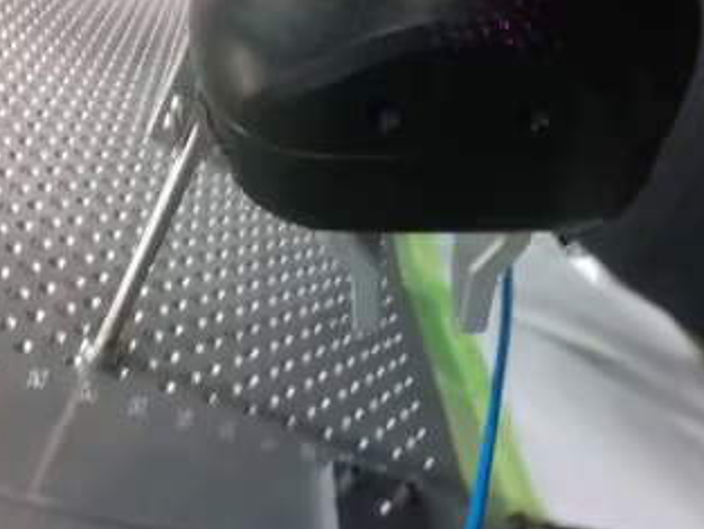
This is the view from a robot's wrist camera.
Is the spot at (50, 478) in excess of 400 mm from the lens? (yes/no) No.
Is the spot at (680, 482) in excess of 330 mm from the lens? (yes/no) Yes.
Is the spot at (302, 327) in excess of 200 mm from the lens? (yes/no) Yes.
